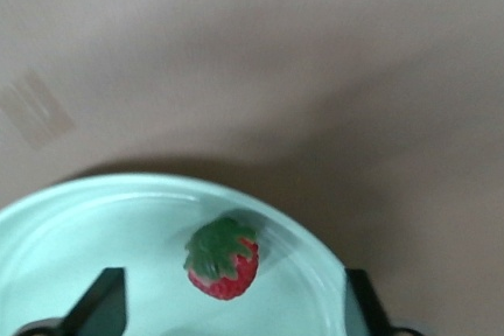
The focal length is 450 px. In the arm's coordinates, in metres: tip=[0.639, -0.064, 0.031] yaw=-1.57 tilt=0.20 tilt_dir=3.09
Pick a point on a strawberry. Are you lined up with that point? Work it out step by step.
Strawberry: at (222, 249)
Going straight down, the gripper lands at: (237, 263)
Error right in the image ≈ -0.006 m
Error up in the image ≈ 0.004 m
Image right, in the arm's axes = (cos(yaw), sin(yaw)) = (cos(-1.57), sin(-1.57)) = (0.001, -1.000)
Image up, in the arm's axes = (-sin(yaw), cos(yaw)) = (1.000, 0.001)
Move = error right × image right + error up × image up = -0.006 × (0.001, -1.000) + 0.004 × (1.000, 0.001) = (0.004, 0.006) m
Goal = tip + move = (0.639, -0.064) + (0.004, 0.006) = (0.643, -0.058) m
Length of the move = √(0.004² + 0.006²) = 0.007 m
Lined up (within 0.02 m)? 0.007 < 0.02, so yes
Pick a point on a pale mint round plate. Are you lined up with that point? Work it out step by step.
Pale mint round plate: at (20, 272)
Going straight down, the gripper lands at: (237, 263)
Error right in the image ≈ -0.098 m
Error up in the image ≈ -0.016 m
Image right, in the arm's axes = (cos(yaw), sin(yaw)) = (cos(-1.57), sin(-1.57)) = (0.001, -1.000)
Image up, in the arm's axes = (-sin(yaw), cos(yaw)) = (1.000, 0.001)
Move = error right × image right + error up × image up = -0.098 × (0.001, -1.000) + (-0.016) × (1.000, 0.001) = (-0.016, 0.098) m
Goal = tip + move = (0.639, -0.064) + (-0.016, 0.098) = (0.623, 0.034) m
Length of the move = √((-0.016)² + 0.098²) = 0.099 m
Lined up (within 0.02 m)? 0.099 ≥ 0.02, so no
